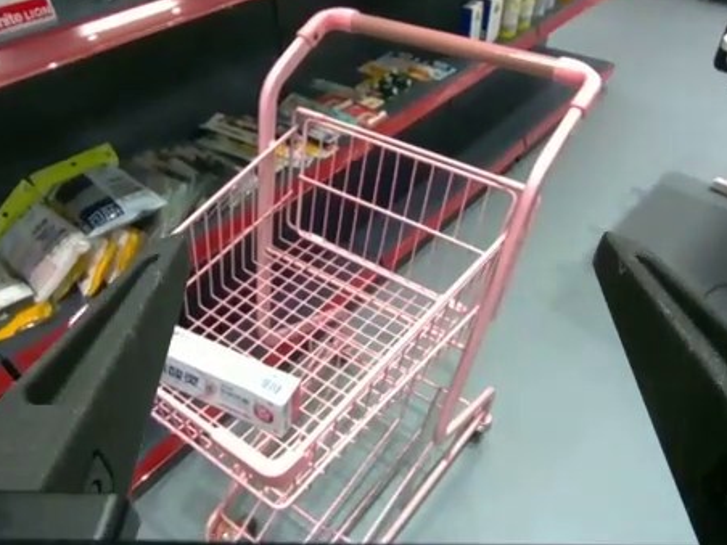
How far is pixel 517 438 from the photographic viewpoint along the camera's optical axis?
4.205 ft

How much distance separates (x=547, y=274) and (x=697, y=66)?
1.881 m

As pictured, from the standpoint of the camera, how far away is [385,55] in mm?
1536

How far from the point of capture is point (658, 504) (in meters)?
1.189

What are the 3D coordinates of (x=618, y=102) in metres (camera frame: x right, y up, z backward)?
(1.157, 0.779, -2.460)

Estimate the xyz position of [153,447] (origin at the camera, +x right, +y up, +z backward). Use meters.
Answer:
(-0.452, -0.376, -1.112)

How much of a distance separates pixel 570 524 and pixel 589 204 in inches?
45.73

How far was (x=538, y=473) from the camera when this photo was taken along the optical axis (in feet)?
4.016

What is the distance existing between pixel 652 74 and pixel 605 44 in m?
0.350

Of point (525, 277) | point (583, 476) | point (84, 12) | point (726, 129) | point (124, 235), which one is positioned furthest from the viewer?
point (726, 129)

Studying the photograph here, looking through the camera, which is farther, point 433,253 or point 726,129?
point 726,129

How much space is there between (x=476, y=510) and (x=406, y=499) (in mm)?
155

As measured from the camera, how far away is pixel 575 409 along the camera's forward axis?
134.3 cm

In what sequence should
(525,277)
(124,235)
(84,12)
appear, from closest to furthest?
(84,12) < (124,235) < (525,277)

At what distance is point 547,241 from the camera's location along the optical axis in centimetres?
177.8

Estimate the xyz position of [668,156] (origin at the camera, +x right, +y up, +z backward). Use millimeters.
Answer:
(1210, 462, -2155)

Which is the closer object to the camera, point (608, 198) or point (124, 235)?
point (124, 235)

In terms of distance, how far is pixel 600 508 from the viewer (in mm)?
1175

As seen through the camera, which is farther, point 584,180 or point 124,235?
point 584,180

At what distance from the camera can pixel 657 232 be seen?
1826 mm

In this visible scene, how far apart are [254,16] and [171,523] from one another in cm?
114.6

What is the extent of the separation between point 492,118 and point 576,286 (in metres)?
0.794

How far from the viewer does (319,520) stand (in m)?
1.122
